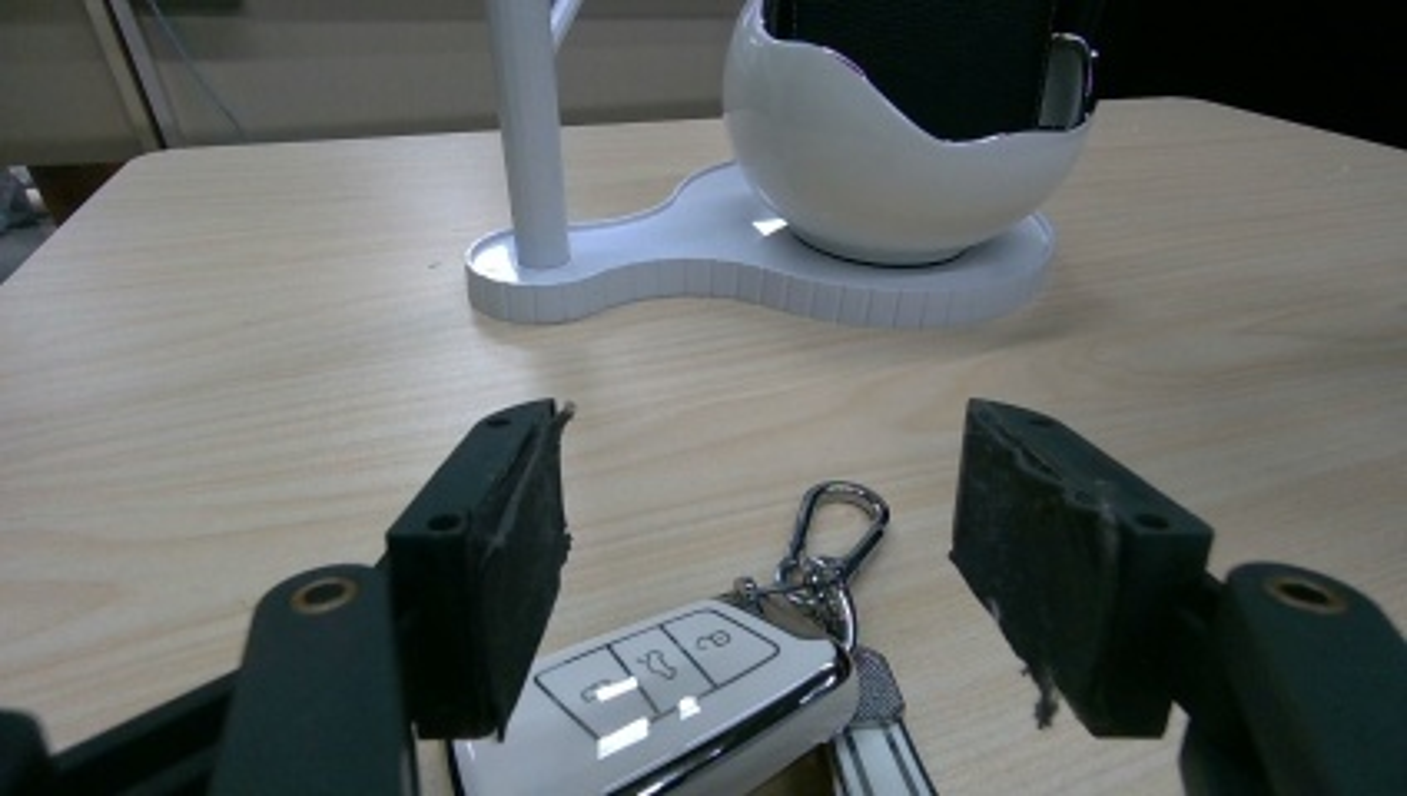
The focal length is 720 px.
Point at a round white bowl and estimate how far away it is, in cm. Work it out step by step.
Location: (887, 194)
Endpoints: (729, 122), (1071, 162)
Span in the image = √((1071 − 729)² + (162 − 122)²) = 344 px
Real span ≈ 11.8 cm
Distance from the camera = focal length × real span / span in the image = 720 × 11.8 / 344 = 24.7 cm
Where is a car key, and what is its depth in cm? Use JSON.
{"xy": [681, 704], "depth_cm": 11.2}
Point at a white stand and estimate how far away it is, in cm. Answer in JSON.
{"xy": [701, 247], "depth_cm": 28.1}
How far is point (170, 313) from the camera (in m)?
0.251
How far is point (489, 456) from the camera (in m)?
0.082
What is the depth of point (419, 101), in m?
1.358
